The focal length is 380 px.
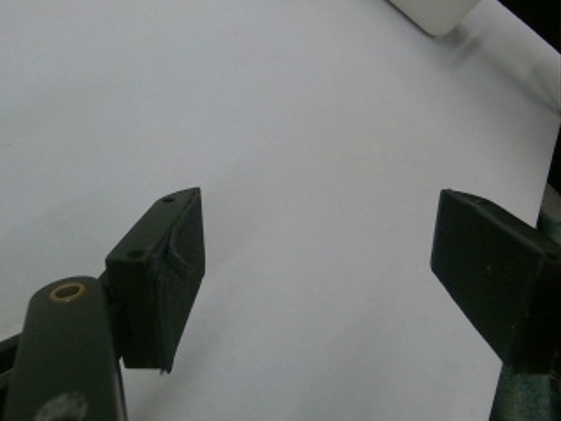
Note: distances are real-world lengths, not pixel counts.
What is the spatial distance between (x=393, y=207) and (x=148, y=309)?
18.8 cm

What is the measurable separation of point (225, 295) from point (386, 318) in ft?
0.280

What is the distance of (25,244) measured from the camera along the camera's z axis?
14.3cm

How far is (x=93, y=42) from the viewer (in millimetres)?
200

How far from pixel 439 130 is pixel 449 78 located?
78 mm

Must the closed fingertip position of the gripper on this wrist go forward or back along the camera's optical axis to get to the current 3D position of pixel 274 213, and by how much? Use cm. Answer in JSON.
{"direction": "forward", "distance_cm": 8.5}

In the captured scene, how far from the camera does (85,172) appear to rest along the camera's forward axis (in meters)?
0.165

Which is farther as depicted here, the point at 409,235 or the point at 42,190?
the point at 409,235

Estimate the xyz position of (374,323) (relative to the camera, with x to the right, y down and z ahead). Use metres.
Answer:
(0.047, 0.057, 0.190)

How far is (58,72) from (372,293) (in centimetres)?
19.1

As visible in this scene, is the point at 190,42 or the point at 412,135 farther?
the point at 412,135

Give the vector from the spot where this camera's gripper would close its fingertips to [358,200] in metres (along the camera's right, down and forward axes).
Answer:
(0.036, -0.008, 0.113)

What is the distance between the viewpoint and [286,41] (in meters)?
0.268

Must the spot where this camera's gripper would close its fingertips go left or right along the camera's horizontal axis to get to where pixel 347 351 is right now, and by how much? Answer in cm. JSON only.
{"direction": "right", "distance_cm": 2.2}

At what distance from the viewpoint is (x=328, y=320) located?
0.180 metres

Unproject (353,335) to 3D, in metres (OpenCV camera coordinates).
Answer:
(0.035, 0.060, 0.182)

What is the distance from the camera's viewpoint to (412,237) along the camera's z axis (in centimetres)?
22.9

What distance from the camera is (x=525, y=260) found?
0.073 m

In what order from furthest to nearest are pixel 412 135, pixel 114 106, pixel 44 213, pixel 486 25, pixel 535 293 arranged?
1. pixel 486 25
2. pixel 412 135
3. pixel 114 106
4. pixel 44 213
5. pixel 535 293

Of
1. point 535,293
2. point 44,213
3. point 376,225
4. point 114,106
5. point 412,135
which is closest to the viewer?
point 535,293

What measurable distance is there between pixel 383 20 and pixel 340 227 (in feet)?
0.745

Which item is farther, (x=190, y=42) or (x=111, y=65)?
(x=190, y=42)

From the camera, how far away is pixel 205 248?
17.3cm

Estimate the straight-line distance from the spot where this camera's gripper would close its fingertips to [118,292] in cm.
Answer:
5.8

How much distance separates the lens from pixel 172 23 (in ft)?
0.757

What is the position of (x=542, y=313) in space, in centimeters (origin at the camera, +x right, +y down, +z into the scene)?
(5.0, 2.0, 7.2)

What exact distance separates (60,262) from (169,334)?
3.57 inches
